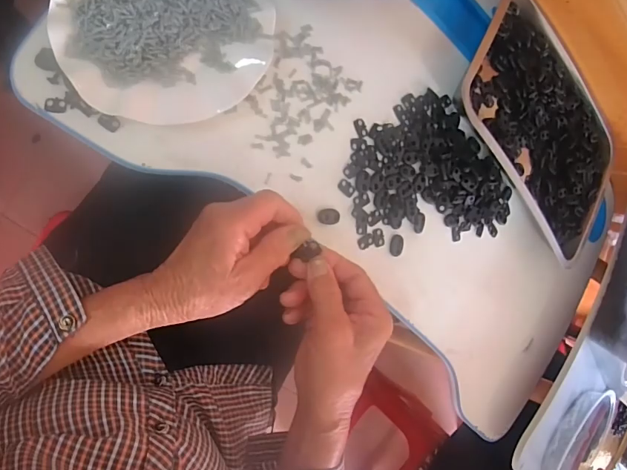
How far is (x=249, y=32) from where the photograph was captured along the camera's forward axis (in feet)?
1.24

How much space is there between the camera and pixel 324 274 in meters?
0.36

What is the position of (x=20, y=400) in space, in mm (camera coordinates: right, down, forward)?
(-228, 131, 291)

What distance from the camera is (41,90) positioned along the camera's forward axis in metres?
0.32

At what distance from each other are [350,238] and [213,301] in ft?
0.62

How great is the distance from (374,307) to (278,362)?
0.525 feet

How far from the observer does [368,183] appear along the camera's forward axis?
1.517 feet

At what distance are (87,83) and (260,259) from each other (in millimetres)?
196

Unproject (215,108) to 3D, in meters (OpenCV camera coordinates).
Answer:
(-0.076, -0.107, 0.366)

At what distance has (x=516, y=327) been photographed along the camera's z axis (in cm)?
61.9

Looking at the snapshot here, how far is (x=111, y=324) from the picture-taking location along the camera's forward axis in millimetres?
301

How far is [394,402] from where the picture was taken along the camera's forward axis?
1.19 metres

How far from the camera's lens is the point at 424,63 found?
0.49m

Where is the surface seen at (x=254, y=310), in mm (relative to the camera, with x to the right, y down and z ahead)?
(-60, 78, 465)

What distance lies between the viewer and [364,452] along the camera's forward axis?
1.36m
